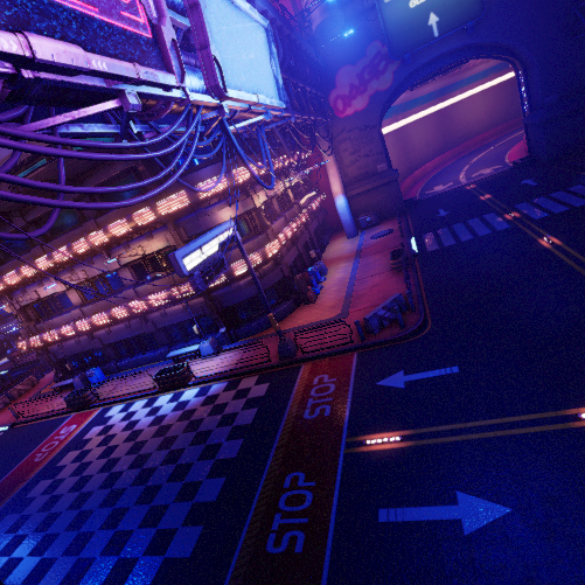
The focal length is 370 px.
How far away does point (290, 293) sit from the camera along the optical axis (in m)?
25.2

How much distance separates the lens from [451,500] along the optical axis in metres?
8.87

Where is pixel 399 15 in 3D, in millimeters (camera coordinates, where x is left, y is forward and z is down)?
(-8918, 32869, -23111)

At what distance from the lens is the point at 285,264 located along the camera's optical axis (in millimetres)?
24471

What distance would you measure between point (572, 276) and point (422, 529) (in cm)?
1308

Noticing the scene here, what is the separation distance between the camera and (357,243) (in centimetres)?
3458

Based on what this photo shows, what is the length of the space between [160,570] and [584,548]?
33.1ft

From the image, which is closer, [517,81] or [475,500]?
[475,500]

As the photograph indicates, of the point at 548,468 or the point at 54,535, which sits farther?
the point at 54,535

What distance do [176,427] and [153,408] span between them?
3.59m

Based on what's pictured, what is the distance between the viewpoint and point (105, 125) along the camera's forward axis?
9.41m

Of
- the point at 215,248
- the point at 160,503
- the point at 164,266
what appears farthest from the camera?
the point at 164,266

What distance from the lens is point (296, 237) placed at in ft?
100

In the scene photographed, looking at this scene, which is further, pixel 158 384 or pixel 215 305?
pixel 215 305

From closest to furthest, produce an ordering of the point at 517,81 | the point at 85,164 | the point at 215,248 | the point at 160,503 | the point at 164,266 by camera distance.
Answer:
the point at 160,503
the point at 215,248
the point at 85,164
the point at 164,266
the point at 517,81

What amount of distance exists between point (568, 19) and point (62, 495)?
152ft

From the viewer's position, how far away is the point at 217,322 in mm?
23135

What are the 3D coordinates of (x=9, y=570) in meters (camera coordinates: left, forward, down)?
(9.81, 12.13, 9.65)

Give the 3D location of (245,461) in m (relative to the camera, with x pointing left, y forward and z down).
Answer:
(1.67, 12.86, 6.00)

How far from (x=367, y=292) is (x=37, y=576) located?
1933 cm

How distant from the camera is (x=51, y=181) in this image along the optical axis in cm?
2205

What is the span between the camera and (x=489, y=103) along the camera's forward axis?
65235 millimetres

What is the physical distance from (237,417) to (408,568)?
9264 millimetres
